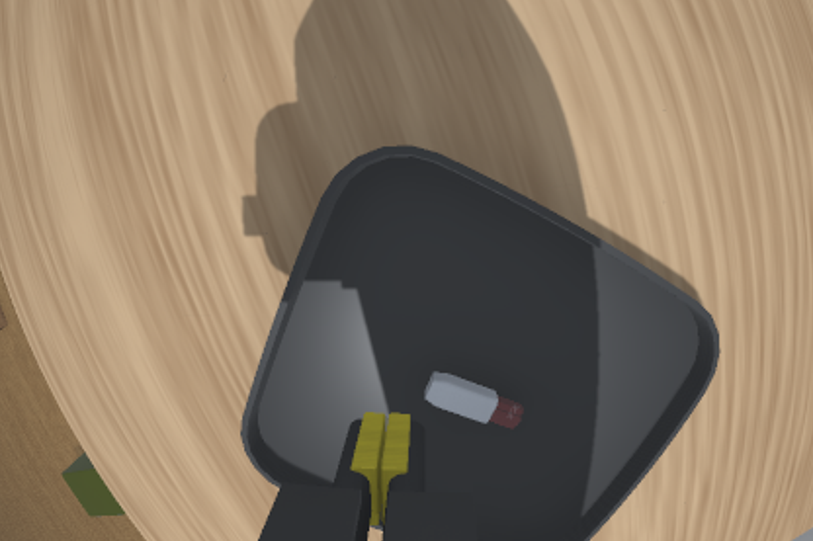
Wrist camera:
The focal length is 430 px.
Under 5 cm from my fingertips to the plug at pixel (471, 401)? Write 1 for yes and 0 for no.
0
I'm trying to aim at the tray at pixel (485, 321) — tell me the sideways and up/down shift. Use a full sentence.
The alignment correction needed for the tray at pixel (485, 321) in the gripper's own frame is 4.0 cm right and 1.5 cm up.
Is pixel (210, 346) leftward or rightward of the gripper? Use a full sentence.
Horizontally, pixel (210, 346) is offset from the gripper to the left.
